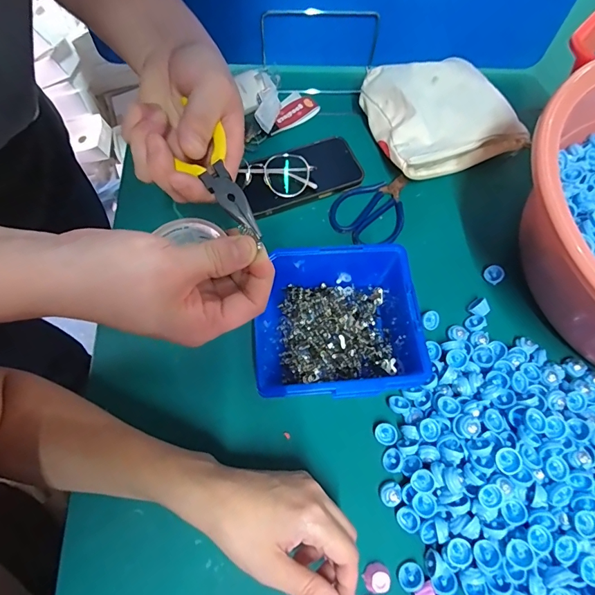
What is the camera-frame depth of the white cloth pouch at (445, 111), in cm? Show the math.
Opposite edges: (368, 126), (525, 126)
Physical size across the view ≈ 18.6 cm
Size in pixels = 525 - 368 = 157 px
Focal length ≈ 390 px
Distance from the camera = focal length · physical size / size in pixels = 390 · 18.6 / 157 = 46.2 cm
